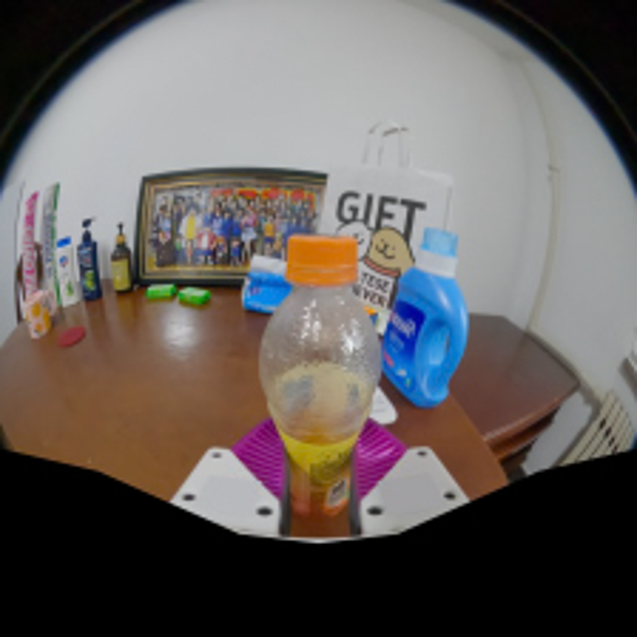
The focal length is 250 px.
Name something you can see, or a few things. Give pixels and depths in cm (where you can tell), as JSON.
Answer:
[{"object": "white label", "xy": [382, 410], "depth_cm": 30.4}, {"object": "smaller pale blue container", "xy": [268, 282], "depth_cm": 54.4}, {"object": "orange screw cap", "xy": [322, 260]}, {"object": "framed group photograph", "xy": [228, 223], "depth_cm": 63.8}, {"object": "brown wooden table", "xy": [143, 385], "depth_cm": 28.4}]

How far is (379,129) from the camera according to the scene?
2.102 feet

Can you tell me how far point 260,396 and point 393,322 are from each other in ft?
0.744

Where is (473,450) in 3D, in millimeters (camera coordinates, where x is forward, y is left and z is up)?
(240, -200, -174)

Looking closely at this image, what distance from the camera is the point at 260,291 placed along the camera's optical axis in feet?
1.803

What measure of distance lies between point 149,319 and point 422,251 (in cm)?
55.0

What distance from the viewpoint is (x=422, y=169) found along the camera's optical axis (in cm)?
71.2

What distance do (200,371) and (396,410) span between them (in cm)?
29.4

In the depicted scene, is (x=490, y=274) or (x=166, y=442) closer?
(x=166, y=442)

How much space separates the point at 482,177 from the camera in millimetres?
736

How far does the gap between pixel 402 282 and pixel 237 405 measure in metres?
0.287

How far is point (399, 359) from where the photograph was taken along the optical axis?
0.360 meters

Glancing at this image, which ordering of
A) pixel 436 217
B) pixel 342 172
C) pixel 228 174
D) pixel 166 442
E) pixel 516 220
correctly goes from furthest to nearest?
1. pixel 516 220
2. pixel 228 174
3. pixel 342 172
4. pixel 436 217
5. pixel 166 442

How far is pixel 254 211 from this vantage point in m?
0.645

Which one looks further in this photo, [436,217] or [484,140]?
[484,140]

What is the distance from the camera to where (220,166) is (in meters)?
0.625

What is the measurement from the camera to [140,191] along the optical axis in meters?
0.527

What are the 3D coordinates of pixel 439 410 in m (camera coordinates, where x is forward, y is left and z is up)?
(0.319, -0.177, -0.139)
